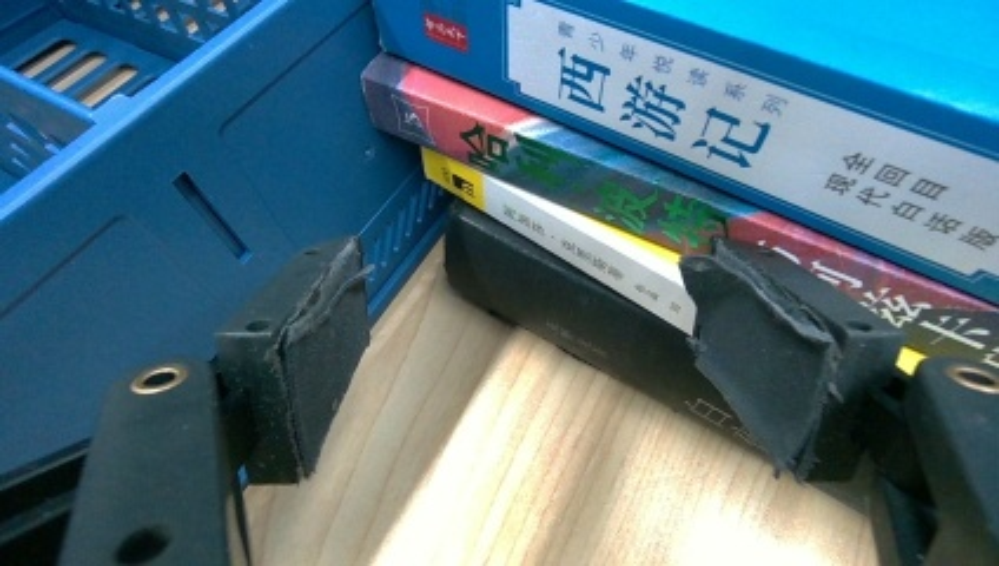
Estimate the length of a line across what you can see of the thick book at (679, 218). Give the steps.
Actual size ≈ 1.4 cm
Opposite edges: (667, 249), (695, 182)
Apparent size = √((695 − 667)² + (249 − 182)²) = 73 px
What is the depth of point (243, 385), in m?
0.07
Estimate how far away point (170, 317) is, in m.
0.10
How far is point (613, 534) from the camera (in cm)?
12.8
